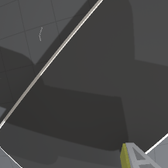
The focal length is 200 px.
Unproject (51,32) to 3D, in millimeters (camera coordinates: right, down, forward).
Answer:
(-17, -28, 104)

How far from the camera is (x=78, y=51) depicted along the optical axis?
3.72 inches

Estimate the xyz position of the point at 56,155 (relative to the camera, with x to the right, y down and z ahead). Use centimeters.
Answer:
(-1.6, 4.2, 11.1)

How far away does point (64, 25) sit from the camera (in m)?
0.101

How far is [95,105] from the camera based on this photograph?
0.324ft

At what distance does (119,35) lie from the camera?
8.9 centimetres

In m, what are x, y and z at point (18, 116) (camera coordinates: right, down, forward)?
(-0.038, 0.019, 0.110)

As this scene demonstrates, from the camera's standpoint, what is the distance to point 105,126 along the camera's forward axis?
0.100 metres

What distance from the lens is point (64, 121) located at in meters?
0.104

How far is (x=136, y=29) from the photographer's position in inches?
3.40

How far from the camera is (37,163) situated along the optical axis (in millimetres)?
115

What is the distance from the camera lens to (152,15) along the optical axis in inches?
3.28
